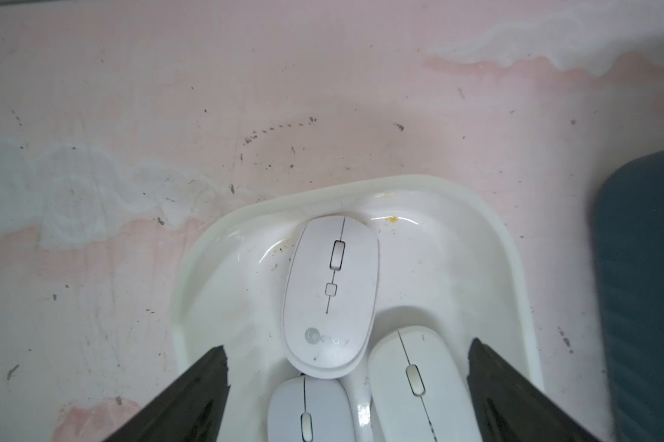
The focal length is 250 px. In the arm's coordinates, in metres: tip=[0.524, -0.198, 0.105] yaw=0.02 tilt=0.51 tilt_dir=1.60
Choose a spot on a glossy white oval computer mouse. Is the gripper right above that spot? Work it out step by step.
Glossy white oval computer mouse: at (308, 412)
Spot straight below the gripper: (349, 313)
Gap right in the image ≈ -0.026 m
Gap up in the image ≈ -0.059 m
Image right, in the arm's axes = (cos(yaw), sin(yaw)) = (cos(0.02), sin(0.02)) = (1.000, 0.020)
Image up, in the arm's axes = (-sin(yaw), cos(yaw)) = (-0.020, 1.000)
Move = gap right × image right + gap up × image up = -0.026 × (1.000, 0.020) + (-0.059) × (-0.020, 1.000) = (-0.025, -0.060) m
Target = tip + move = (0.524, -0.198) + (-0.025, -0.060) = (0.499, -0.258) m
Distance to move = √((-0.025)² + (-0.060)²) = 0.065 m
Lined up (within 0.02 m)? 0.065 ≥ 0.02, so no
